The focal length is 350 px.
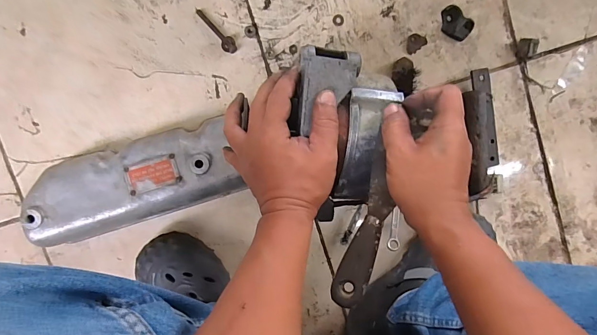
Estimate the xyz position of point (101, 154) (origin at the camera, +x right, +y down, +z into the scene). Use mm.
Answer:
(-264, -16, 472)

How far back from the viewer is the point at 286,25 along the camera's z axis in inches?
21.82

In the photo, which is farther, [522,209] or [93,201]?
[522,209]

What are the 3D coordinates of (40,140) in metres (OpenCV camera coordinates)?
(-0.378, -0.038, 0.513)

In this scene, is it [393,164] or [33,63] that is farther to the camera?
[33,63]

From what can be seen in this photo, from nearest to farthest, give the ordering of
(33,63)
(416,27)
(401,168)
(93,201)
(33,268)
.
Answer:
(33,268), (401,168), (93,201), (33,63), (416,27)

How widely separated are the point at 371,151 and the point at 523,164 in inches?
15.98

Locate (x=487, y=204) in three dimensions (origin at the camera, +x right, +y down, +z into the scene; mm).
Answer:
(321, 64, 602)

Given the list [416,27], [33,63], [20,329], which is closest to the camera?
[20,329]

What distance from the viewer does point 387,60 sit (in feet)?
1.893

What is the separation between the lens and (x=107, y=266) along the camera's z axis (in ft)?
1.725

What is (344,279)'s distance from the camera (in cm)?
32.4

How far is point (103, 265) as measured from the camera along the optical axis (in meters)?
0.523

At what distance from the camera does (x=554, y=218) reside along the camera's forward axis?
61.8 centimetres

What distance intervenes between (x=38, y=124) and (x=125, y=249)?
221mm

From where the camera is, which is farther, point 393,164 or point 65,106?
point 65,106

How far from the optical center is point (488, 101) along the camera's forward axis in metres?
0.567

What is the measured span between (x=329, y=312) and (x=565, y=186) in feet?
1.518

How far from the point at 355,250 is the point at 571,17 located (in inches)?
23.10

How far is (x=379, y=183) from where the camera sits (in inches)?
13.24

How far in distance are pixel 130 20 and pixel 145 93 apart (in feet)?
0.341

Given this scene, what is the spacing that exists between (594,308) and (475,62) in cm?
41.2

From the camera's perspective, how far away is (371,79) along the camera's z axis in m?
0.371
